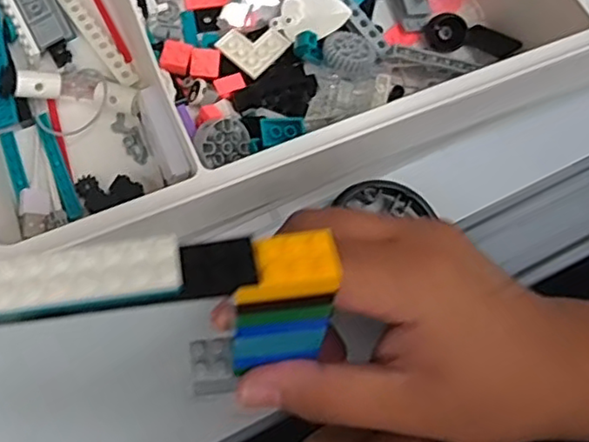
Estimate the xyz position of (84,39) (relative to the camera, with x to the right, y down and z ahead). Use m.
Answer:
(-0.124, -0.106, 0.335)

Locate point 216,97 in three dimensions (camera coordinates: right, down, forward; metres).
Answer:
(-0.044, -0.069, 0.334)

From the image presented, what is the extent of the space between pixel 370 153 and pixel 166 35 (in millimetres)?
135

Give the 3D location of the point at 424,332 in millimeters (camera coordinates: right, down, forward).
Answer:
(42, 36, 239)

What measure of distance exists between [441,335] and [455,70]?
0.180 meters

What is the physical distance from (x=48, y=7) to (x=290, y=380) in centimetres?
23.8

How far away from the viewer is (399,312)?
0.238 meters

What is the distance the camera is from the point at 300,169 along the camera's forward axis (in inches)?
13.16

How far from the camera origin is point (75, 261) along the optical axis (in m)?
0.180

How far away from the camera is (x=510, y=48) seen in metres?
0.375

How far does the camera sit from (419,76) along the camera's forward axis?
36.1cm

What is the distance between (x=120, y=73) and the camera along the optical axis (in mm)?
334

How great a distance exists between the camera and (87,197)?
0.315 meters

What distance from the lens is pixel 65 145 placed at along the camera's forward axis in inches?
12.72

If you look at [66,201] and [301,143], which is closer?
[301,143]

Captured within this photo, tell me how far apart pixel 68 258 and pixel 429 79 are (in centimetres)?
24.9

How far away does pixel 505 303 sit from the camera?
25.6cm

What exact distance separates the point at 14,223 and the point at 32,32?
0.364 ft
